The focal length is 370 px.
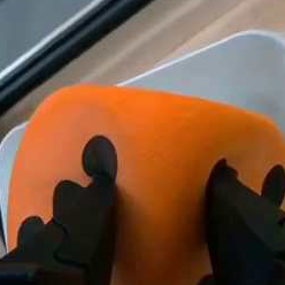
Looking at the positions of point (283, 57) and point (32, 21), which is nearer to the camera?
point (283, 57)

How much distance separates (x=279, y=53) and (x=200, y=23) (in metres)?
0.120

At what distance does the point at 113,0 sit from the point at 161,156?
0.262m

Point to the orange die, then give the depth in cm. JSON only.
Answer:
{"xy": [145, 170], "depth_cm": 8.8}

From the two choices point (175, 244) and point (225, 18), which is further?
point (225, 18)

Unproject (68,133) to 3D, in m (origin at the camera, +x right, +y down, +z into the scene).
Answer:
(-0.022, -0.003, 0.109)

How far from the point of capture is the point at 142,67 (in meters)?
0.315

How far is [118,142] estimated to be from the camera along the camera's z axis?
94 mm

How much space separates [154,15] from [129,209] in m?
0.265

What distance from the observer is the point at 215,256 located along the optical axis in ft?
0.286

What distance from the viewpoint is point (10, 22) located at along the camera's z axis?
143.6 cm

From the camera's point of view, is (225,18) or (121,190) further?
(225,18)

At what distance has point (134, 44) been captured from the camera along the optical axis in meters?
0.322

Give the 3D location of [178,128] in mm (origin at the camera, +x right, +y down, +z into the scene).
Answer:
(9, -4, 91)

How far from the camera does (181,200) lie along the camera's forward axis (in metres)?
0.089

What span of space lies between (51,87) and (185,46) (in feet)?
0.413

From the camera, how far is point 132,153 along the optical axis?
90 millimetres

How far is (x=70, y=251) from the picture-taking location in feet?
0.206
